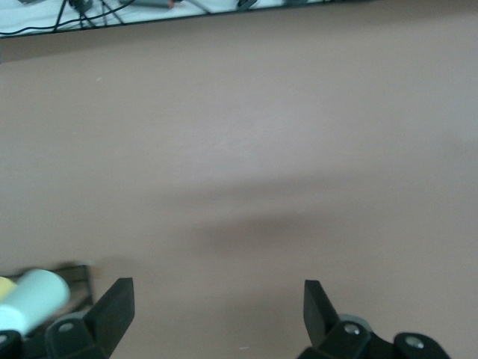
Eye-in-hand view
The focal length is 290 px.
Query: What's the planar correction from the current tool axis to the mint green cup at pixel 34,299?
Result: left: 11.8 in, then down: 6.0 in
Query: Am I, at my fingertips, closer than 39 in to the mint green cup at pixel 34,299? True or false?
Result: true
